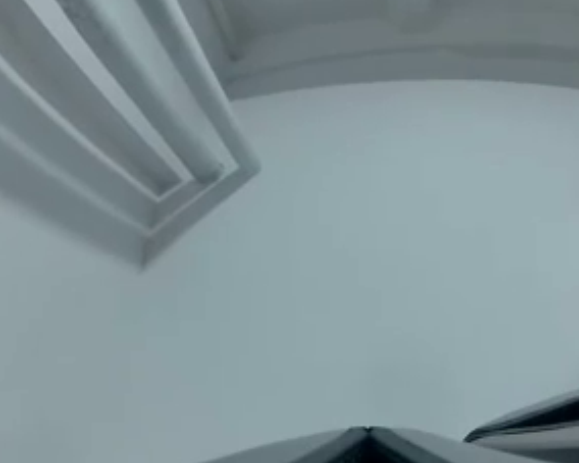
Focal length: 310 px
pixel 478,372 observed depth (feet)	2.6
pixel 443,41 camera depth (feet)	5.6
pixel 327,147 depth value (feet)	4.5
